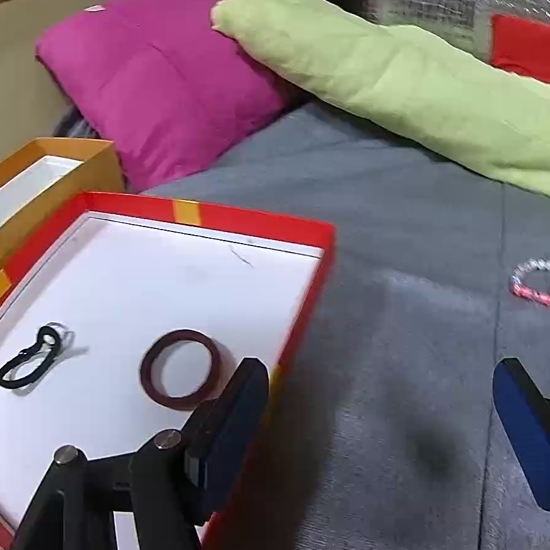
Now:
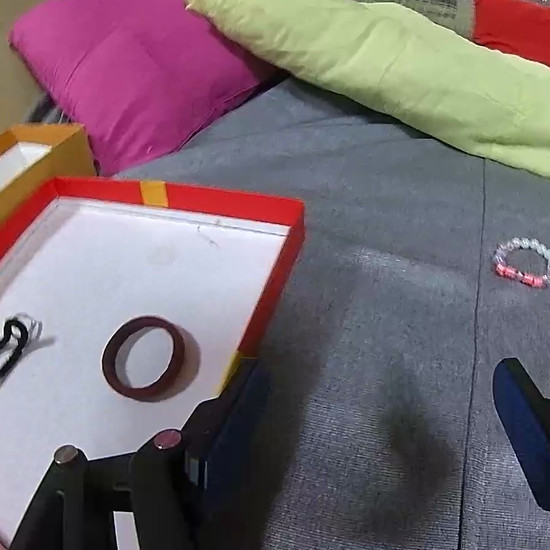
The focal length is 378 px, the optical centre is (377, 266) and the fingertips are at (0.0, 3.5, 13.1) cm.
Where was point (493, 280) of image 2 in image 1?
[512, 301]
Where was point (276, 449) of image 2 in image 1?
[309, 456]
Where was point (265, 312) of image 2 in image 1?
[300, 330]
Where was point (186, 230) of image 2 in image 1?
[219, 248]
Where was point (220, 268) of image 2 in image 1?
[253, 286]
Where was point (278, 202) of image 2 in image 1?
[311, 225]
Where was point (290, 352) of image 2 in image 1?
[321, 367]
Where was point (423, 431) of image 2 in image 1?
[446, 441]
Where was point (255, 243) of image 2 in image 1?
[288, 263]
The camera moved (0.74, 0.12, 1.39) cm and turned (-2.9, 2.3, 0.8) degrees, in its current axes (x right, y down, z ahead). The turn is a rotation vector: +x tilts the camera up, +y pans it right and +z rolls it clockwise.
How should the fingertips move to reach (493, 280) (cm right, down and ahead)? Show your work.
In image 1: (512, 301)
Lens distortion: small
Corrected for the turn = (512, 301) rotated by (2.9, -2.3, -0.8) degrees = (495, 280)
Disparity in x = 495 - 493 = 2 px, too small to triangulate
Depth ≈ 25.1 cm
Right of the camera ≈ 8.0 cm
Down from the camera ≈ 1.0 cm
Offset = (right, down, depth) - fingertips = (8.0, 1.0, 25.1) - (0.0, 3.5, 13.1) = (8.0, -2.5, 12.0) cm
If I closed now, would that point be between the fingertips? no
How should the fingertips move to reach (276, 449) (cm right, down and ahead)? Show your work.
In image 1: (309, 456)
Lens distortion: too large to triangulate
Depth ≈ 14.8 cm
Right of the camera ≈ -4.4 cm
Down from the camera ≈ 8.0 cm
Offset = (right, down, depth) - fingertips = (-4.4, 8.0, 14.8) - (0.0, 3.5, 13.1) = (-4.4, 4.5, 1.7) cm
If I closed now, would that point be between the fingertips? no
